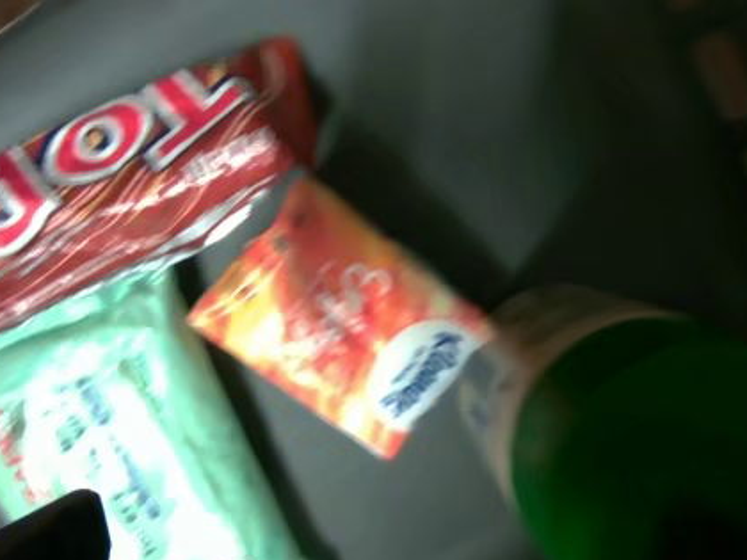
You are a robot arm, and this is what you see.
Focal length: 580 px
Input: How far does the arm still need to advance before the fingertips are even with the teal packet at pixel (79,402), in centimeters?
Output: approx. 7.2cm
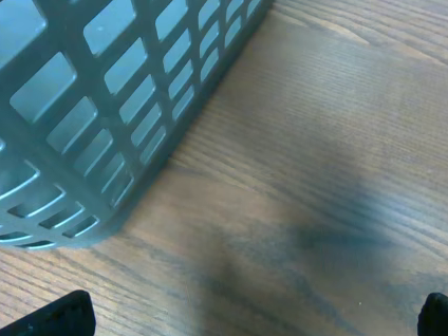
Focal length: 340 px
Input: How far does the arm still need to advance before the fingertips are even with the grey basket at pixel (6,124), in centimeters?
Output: approx. 3.1cm
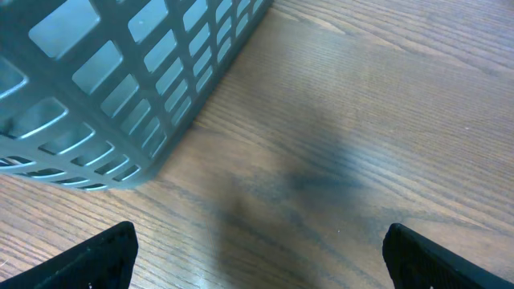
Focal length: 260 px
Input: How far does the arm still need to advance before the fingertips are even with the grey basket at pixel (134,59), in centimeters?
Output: approx. 6.1cm
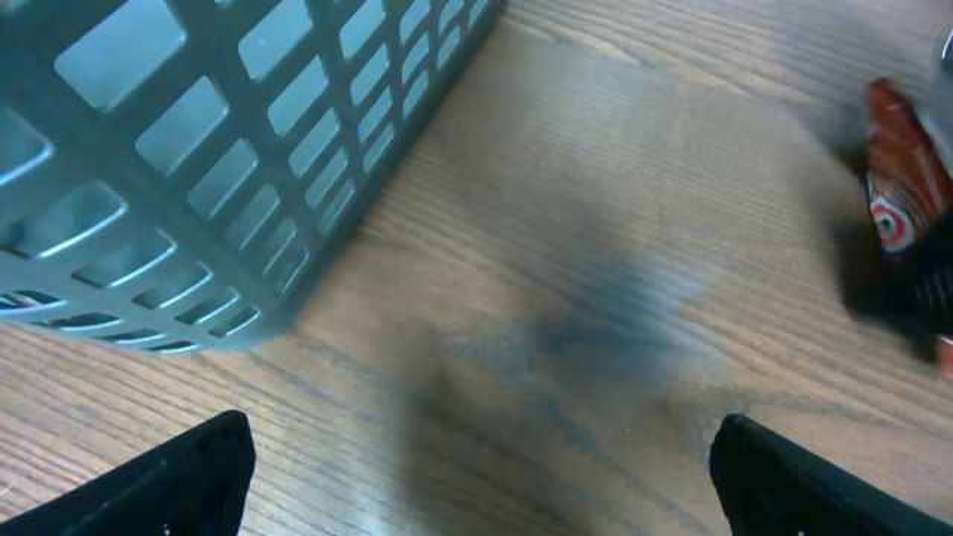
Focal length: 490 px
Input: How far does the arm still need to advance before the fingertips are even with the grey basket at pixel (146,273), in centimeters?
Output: approx. 4.3cm
